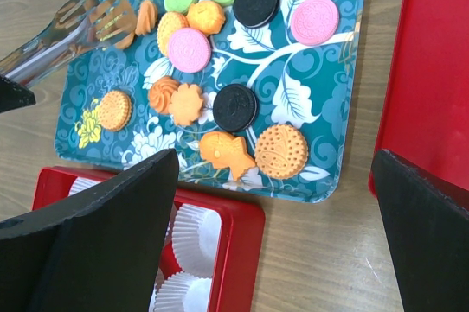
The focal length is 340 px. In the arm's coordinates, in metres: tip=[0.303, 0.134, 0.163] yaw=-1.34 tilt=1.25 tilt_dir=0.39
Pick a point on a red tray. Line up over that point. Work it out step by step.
Red tray: pixel (464, 113)
Spot straight below the gripper: (350, 227)
Error right in the picture ≈ 0.094 m
Error up in the picture ≈ 0.076 m
Picture right, in the arm's axes = (cos(yaw), sin(yaw)) = (cos(-1.34), sin(-1.34)) = (0.229, -0.973)
Picture up, in the arm's axes = (-sin(yaw), cos(yaw)) = (0.973, 0.229)
Move = error right × picture right + error up × picture up = 0.094 × (0.229, -0.973) + 0.076 × (0.973, 0.229) = (0.095, -0.074) m
Target = tip + move = (0.303, 0.134) + (0.095, -0.074) = (0.398, 0.060) m
Length of the move = √(0.095² + (-0.074)²) = 0.120 m
Lined up already (within 0.02 m)? 0.120 ≥ 0.02, so no
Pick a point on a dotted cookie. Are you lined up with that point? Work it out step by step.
Dotted cookie: pixel (116, 105)
Spot straight below the gripper: (350, 227)
Error right in the picture ≈ -0.250 m
Error up in the picture ≈ 0.149 m
Picture right, in the arm's axes = (cos(yaw), sin(yaw)) = (cos(-1.34), sin(-1.34)) = (0.229, -0.973)
Picture up, in the arm's axes = (-sin(yaw), cos(yaw)) = (0.973, 0.229)
Move = error right × picture right + error up × picture up = -0.250 × (0.229, -0.973) + 0.149 × (0.973, 0.229) = (0.088, 0.277) m
Target = tip + move = (0.303, 0.134) + (0.088, 0.277) = (0.391, 0.411) m
Length of the move = √(0.088² + 0.277²) = 0.291 m
Lined up (within 0.02 m)? 0.291 ≥ 0.02, so no
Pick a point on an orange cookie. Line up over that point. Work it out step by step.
Orange cookie: pixel (281, 146)
Spot straight below the gripper: (350, 227)
Error right in the picture ≈ -0.048 m
Error up in the picture ≈ 0.069 m
Picture right, in the arm's axes = (cos(yaw), sin(yaw)) = (cos(-1.34), sin(-1.34)) = (0.229, -0.973)
Picture up, in the arm's axes = (-sin(yaw), cos(yaw)) = (0.973, 0.229)
Move = error right × picture right + error up × picture up = -0.048 × (0.229, -0.973) + 0.069 × (0.973, 0.229) = (0.056, 0.063) m
Target = tip + move = (0.303, 0.134) + (0.056, 0.063) = (0.359, 0.197) m
Length of the move = √(0.056² + 0.063²) = 0.084 m
Lined up already (within 0.02 m)? 0.084 ≥ 0.02, so no
